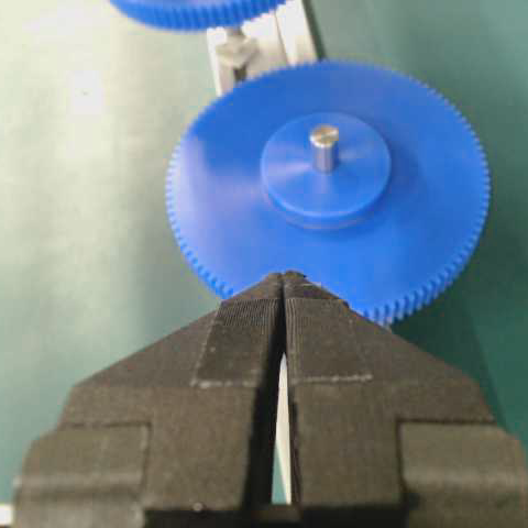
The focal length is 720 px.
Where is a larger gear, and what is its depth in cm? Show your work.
Position in the image: (326, 220)
Endpoints: (172, 161), (487, 211)
Span in the image = √((487 − 172)² + (211 − 161)²) = 319 px
Actual span ≈ 15.0 cm
Distance from the camera = focal length × actual span / span in the image = 720 × 15.0 / 319 = 33.9 cm
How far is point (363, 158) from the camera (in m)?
0.330
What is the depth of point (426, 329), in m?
0.355
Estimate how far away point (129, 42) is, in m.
0.465
